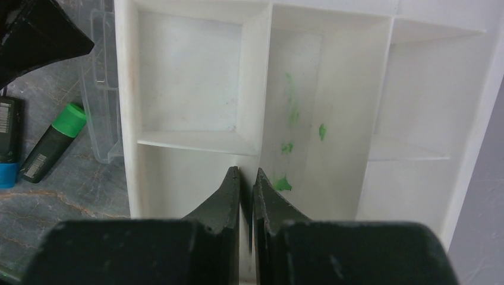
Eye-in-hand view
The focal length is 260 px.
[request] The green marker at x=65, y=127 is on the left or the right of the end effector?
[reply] Left
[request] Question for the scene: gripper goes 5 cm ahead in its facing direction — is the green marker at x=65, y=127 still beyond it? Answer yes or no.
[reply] Yes
